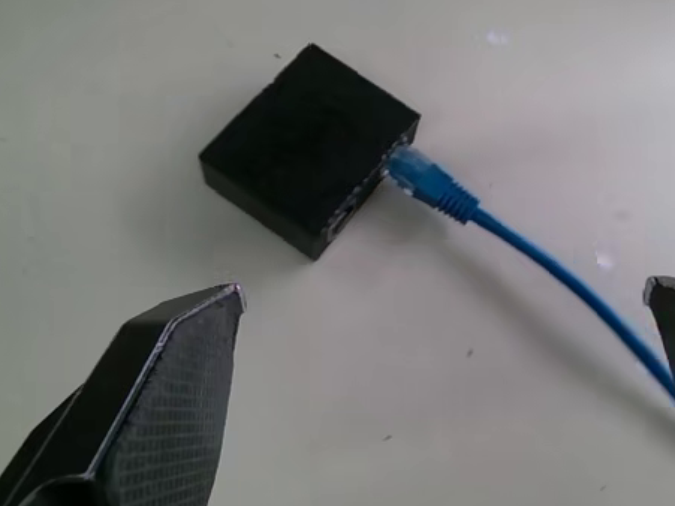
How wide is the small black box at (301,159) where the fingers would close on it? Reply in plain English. In reality, the small black box at (301,159) is 1.8 inches wide.
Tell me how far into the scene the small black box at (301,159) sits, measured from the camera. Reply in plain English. The depth of the small black box at (301,159) is 6.9 inches.
